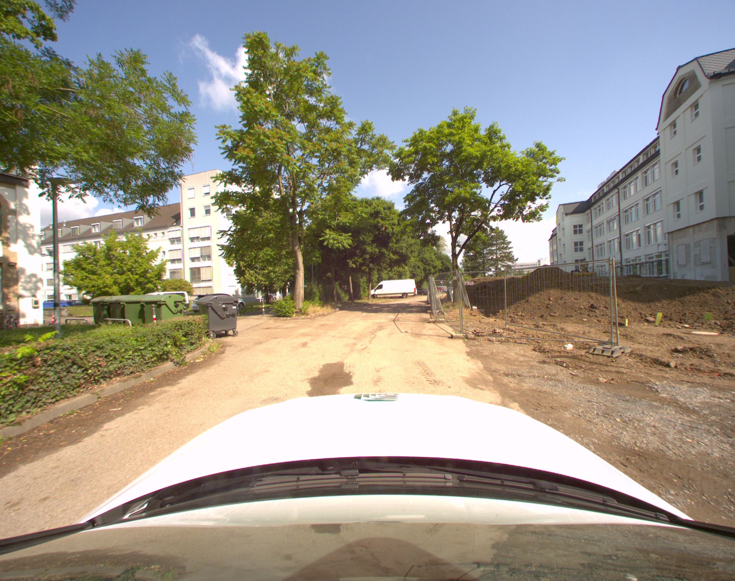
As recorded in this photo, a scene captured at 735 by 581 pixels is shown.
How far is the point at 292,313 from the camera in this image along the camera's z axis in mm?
15146

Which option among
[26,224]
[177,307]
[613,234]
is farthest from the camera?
[613,234]

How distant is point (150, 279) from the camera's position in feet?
99.2

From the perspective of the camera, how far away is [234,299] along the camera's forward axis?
32.0 ft

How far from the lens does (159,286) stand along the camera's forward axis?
31099mm

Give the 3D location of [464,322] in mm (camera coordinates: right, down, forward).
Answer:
(3695, 1316, 11010)

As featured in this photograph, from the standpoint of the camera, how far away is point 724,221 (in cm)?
2213

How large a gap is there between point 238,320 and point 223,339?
1400mm

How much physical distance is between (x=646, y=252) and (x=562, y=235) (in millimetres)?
30766

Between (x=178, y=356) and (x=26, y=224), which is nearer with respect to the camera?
(x=178, y=356)

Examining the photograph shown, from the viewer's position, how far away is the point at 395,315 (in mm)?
14935

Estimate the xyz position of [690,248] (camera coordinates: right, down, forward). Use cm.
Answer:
(2914, -369, 2520)

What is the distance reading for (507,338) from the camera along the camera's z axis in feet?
25.0

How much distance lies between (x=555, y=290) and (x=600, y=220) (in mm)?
57302

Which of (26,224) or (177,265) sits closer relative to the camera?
(26,224)

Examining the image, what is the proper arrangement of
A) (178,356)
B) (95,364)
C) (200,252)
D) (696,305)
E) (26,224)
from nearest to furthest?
(95,364) → (178,356) → (696,305) → (26,224) → (200,252)

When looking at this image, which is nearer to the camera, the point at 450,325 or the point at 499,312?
the point at 450,325

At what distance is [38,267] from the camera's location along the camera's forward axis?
15032 millimetres

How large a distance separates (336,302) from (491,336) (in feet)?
47.6

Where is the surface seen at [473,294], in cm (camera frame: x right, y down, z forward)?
(725, 43, 1981)

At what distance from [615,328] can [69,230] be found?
3276 inches

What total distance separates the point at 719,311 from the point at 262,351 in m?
13.3

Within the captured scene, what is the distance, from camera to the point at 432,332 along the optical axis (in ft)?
30.0
